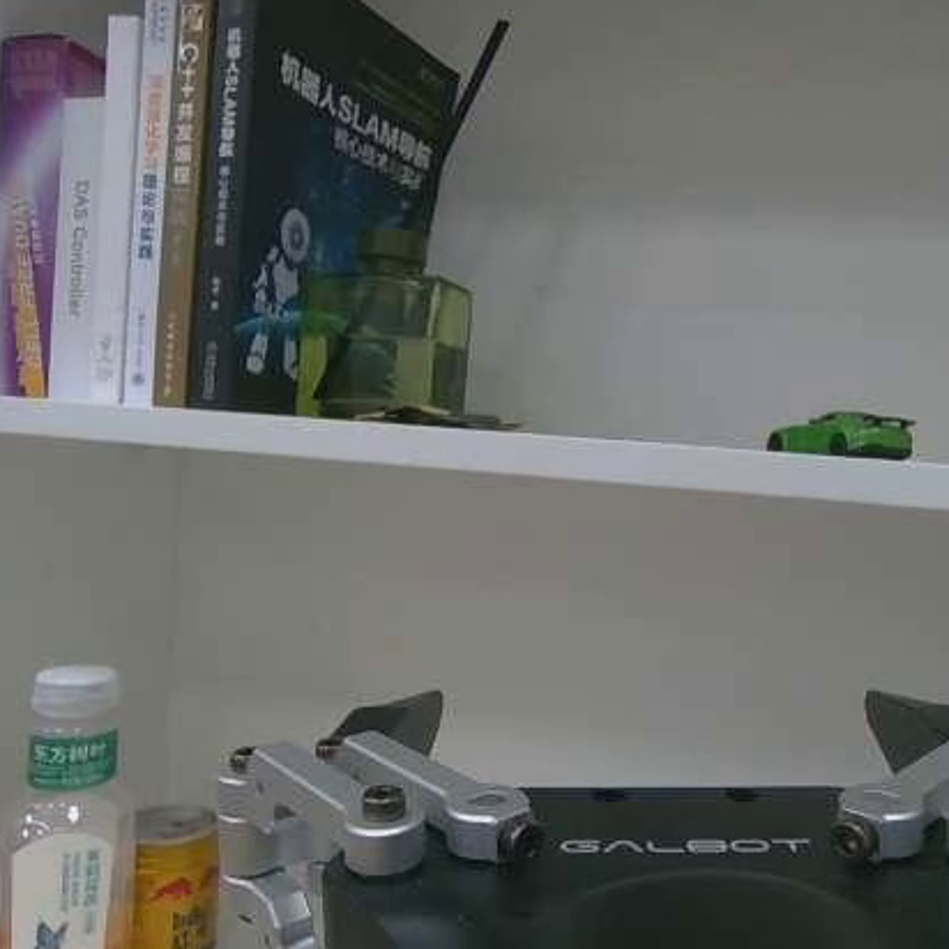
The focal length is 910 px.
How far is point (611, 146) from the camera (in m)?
0.62
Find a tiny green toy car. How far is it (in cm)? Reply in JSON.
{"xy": [841, 434], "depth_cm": 42.0}
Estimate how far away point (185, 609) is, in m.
0.69
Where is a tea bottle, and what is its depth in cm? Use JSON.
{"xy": [65, 860], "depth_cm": 45.0}
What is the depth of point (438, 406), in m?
0.52
